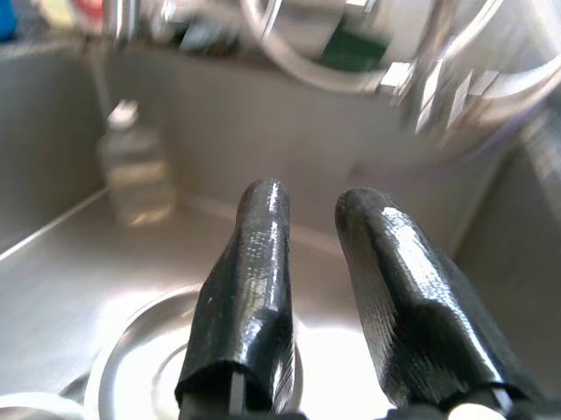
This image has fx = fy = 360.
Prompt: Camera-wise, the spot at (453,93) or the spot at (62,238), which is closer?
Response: spot at (453,93)

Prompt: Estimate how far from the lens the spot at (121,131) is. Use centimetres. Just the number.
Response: 43.4

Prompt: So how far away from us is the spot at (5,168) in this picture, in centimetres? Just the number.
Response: 41.3

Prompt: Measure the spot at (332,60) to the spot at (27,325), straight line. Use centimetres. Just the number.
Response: 42.9

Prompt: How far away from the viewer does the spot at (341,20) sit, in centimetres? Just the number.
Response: 36.8

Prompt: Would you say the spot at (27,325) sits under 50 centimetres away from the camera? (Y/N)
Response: Y

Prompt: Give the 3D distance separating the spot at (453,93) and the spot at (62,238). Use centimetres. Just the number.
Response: 49.3

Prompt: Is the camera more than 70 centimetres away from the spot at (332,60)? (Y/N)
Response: N

